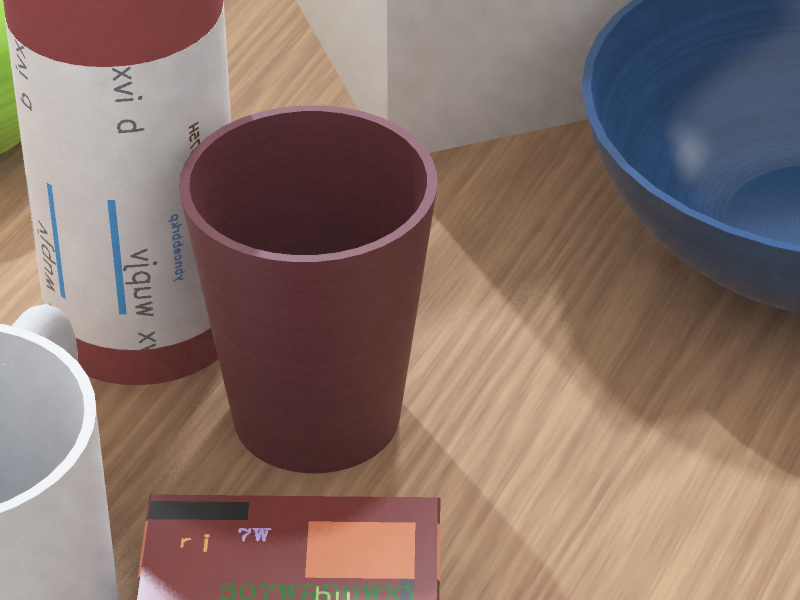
The camera is separated from the mug at 33,442 by 0.669m.
Seen from the camera, the cup at 311,313 lies at a depth of 0.668m.
In this image, the depth of point 40,174 is roughly 0.711m.
Point 426,552 lies at roughly 0.659m from the camera.
The camera is separated from point 174,586 by 0.649m.
The depth of point 430,114 is 0.835m.
